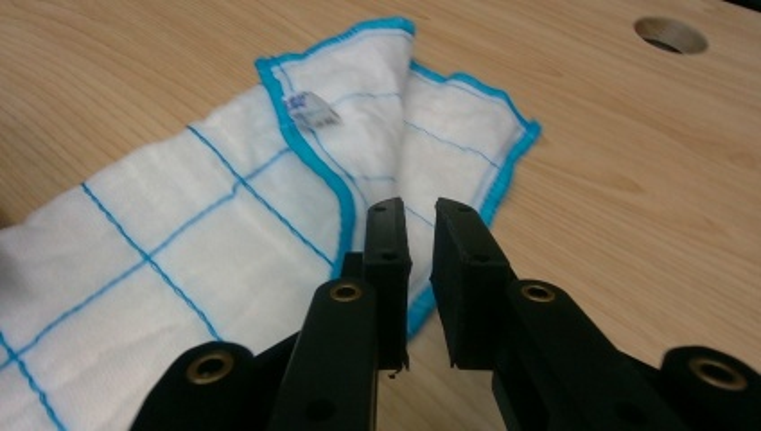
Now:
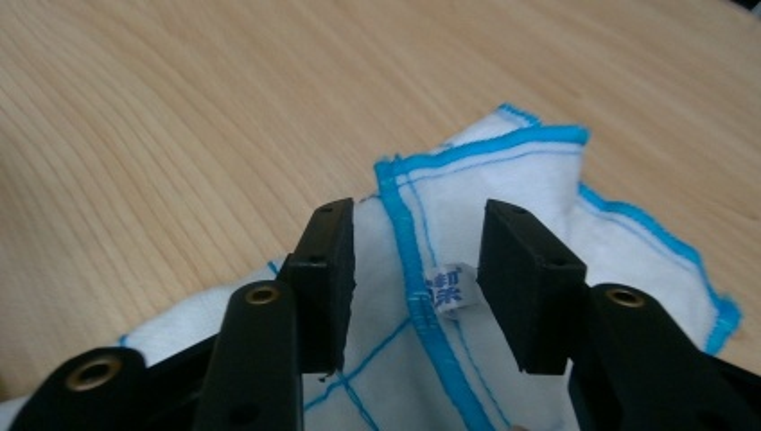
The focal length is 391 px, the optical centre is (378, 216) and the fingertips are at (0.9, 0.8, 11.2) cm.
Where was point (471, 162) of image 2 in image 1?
[324, 50]
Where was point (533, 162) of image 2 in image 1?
[368, 42]
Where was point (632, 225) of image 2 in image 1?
[460, 85]
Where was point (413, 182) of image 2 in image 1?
[284, 69]
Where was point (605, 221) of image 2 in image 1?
[442, 86]
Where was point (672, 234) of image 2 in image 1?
[486, 85]
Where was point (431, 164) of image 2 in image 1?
[297, 57]
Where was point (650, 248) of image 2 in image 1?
[472, 95]
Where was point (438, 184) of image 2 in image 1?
[302, 67]
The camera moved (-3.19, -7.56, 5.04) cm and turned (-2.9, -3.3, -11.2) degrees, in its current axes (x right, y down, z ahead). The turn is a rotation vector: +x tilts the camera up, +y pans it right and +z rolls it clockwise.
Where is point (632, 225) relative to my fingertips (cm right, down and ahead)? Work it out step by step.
In image 1: (460, 85)
Lens distortion: small
Corrected for the turn = (460, 85) rotated by (2.9, 3.3, 11.2) degrees = (512, 82)
Shift in y = 82 - 225 = -143 px
Pixels from centre = 82 - 216 = -134 px
Depth = (focal length × move down - pixels from centre × move ahead) / shift = (391 × (-7.56) - (-134) × 5.04) / (-143) = (-2955.96 - (-675.36)) / (-143) = -2280.6 / (-143) = 15.9 cm
Right of the camera = (x - centre x) × depth / focal length = (632 - 378) × 15.9 / 391 = 10.3 cm
Down from the camera = (y - centre y) × depth / focal length = (225 - 216) × 15.9 / 391 = 0.4 cm
From the fingertips = (right, down, depth) - fingertips = (10.3, 0.4, 15.9) - (0.9, 0.8, 11.2) = (9.4, -0.4, 4.7) cm
If I closed now, would that point be between the fingertips? no
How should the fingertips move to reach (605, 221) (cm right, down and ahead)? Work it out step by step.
In image 1: (442, 86)
Lens distortion: small
Corrected for the turn = (442, 86) rotated by (2.9, 3.3, 11.2) degrees = (493, 80)
Shift in y = 80 - 221 = -141 px
Pixels from centre = 80 - 216 = -136 px
Depth = (focal length × move down - pixels from centre × move ahead) / shift = (391 × (-7.56) - (-136) × 5.04) / (-141) = (-2955.96 - (-685.44)) / (-141) = -2270.52 / (-141) = 16.1 cm
Right of the camera = (x - centre x) × depth / focal length = (605 - 378) × 16.1 / 391 = 9.3 cm
Down from the camera = (y - centre y) × depth / focal length = (221 - 216) × 16.1 / 391 = 0.2 cm
From the fingertips = (right, down, depth) - fingertips = (9.3, 0.2, 16.1) - (0.9, 0.8, 11.2) = (8.4, -0.6, 4.9) cm
If I closed now, would that point be between the fingertips? no
